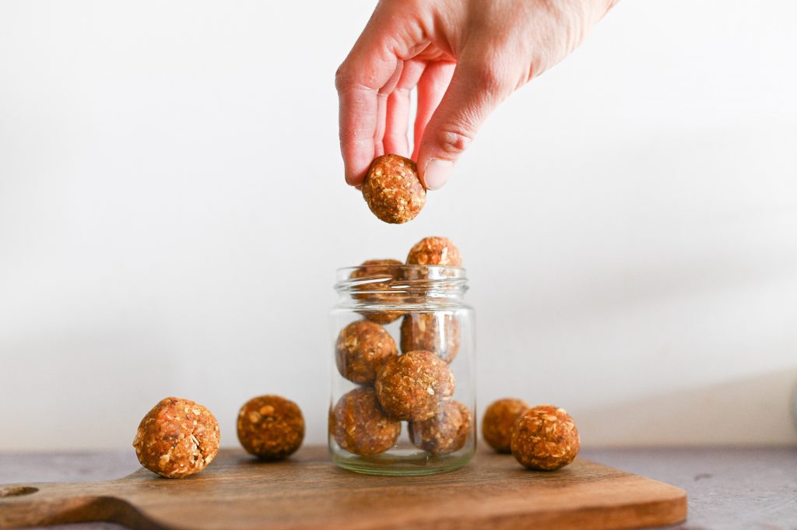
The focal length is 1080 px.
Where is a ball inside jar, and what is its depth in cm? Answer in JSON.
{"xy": [414, 386], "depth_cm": 48.4}
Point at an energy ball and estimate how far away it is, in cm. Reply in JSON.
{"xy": [177, 438], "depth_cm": 48.5}
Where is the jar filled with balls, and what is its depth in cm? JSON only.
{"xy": [404, 364], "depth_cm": 48.8}
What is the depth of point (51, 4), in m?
0.615
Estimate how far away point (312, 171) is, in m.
0.629
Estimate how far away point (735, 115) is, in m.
0.641
